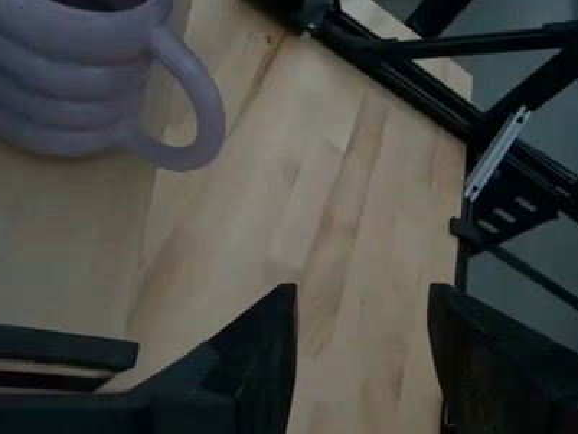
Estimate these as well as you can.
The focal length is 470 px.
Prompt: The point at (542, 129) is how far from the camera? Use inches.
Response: approx. 104.4 in

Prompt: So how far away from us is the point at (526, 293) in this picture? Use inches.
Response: approx. 74.0 in

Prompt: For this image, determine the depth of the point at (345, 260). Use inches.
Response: approx. 20.4 in

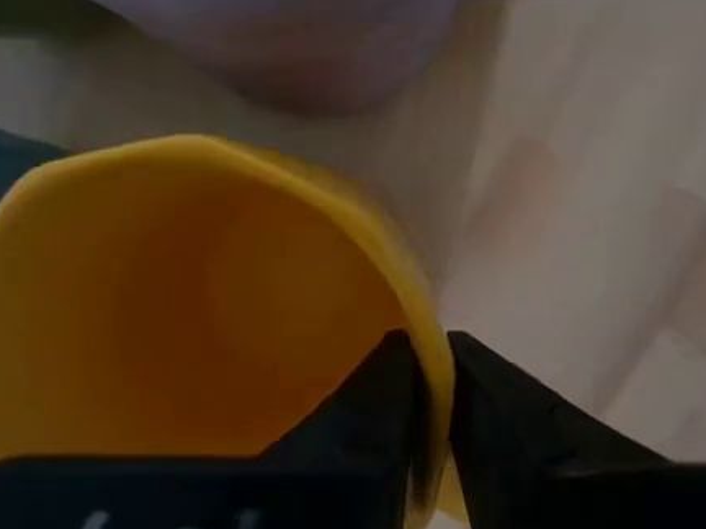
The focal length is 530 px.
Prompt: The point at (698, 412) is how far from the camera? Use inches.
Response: approx. 12.6 in

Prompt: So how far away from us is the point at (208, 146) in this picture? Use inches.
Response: approx. 3.3 in

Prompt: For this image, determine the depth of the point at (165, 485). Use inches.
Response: approx. 1.4 in

